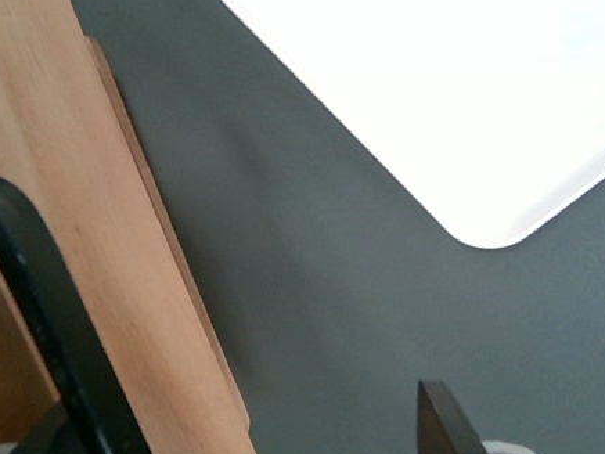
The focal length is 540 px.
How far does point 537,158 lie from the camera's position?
0.337 meters

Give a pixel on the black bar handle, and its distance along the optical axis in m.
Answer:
[47, 291], 0.114 m

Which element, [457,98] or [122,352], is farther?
[457,98]

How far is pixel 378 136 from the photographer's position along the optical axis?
35.6 centimetres

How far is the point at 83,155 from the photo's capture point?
0.654 ft

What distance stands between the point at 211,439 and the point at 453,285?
0.221 meters

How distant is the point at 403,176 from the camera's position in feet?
1.184

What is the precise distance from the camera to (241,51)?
0.362 m

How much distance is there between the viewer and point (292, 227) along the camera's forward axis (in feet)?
1.298

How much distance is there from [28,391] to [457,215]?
28.6cm

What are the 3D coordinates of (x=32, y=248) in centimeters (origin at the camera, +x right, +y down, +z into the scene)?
(-5.8, 0.5, 11.4)

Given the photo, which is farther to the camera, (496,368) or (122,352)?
(496,368)

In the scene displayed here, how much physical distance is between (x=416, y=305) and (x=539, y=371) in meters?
0.098

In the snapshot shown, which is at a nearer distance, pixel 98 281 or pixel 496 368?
pixel 98 281

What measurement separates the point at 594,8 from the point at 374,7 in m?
0.126

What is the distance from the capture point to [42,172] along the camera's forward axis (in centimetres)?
17.5

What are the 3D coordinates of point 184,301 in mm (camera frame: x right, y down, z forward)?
(-52, 33, 236)

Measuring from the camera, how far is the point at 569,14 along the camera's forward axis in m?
0.308
